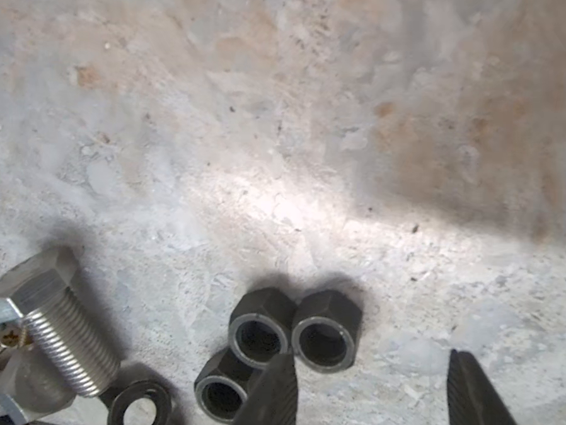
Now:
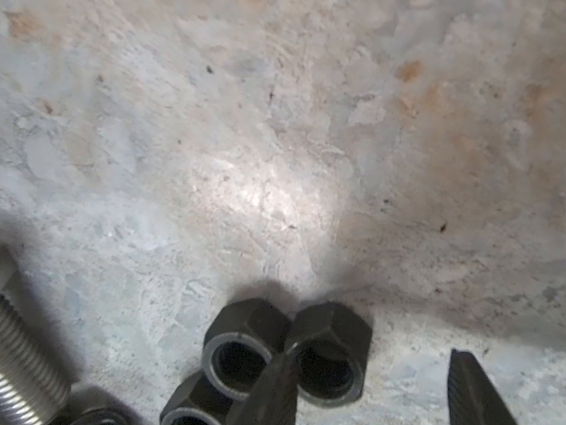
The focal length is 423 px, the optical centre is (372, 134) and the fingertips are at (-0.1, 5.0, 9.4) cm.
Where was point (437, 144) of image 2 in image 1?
[408, 164]
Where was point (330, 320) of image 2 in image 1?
[329, 305]
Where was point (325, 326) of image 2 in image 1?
[325, 309]
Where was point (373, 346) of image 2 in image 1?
[363, 325]
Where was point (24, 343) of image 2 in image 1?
[85, 326]
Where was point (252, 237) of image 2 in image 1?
[266, 238]
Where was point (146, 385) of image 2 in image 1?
[181, 361]
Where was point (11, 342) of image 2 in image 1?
[75, 325]
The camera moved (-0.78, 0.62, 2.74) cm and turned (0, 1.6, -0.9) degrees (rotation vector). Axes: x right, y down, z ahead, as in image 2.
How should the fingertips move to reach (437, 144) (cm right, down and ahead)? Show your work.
Match in image 1: (408, 164)
Lens distortion: small
Without the rotation = (408, 164) rotated by (0, -1.6, 0.9) degrees = (396, 164)
Shift in x = 396 − 437 = -41 px
Pixels from centre = 396 − 372 = 24 px
Depth = (focal length × move right − pixels from centre × move ahead) ÷ shift = (423 × (-0.78) − 24 × 2.74) ÷ (-41) = (-329.94 − 65.76) ÷ (-41) = -395.7 ÷ (-41) = 9.7 cm
Right of the camera = (x − centre x) × depth ÷ focal length = (437 − 372) × 9.7 ÷ 423 = 1.5 cm
Down from the camera = (y − centre y) × depth ÷ focal length = (144 − 134) × 9.7 ÷ 423 = 0.2 cm
Offset = (right, down, depth) − fingertips = (1.5, 0.2, 9.7) − (-0.1, 5.0, 9.4) = (1.6, -4.8, 0.3) cm
Between the fingers? no
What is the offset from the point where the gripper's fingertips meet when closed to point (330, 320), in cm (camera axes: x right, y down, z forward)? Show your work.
Match in image 1: (329, 305)
Lens distortion: small
Without the rotation = (329, 305) rotated by (0, -1.6, 0.9) degrees = (314, 305)
Shift in x = 314 − 330 = -16 px
Pixels from centre = 314 − 372 = -58 px
Depth = (focal length × move right − pixels from centre × move ahead) ÷ shift = (423 × (-0.78) − (-58) × 2.74) ÷ (-16) = (-329.94 − (-158.92)) ÷ (-16) = -171.02 ÷ (-16) = 10.7 cm
Right of the camera ≈ -1.1 cm
Down from the camera ≈ 4.4 cm
Offset = (right, down, depth) − fingertips = (-1.1, 4.4, 10.7) − (-0.1, 5.0, 9.4) = (-1.0, -0.6, 1.3) cm
Between the fingers? maybe
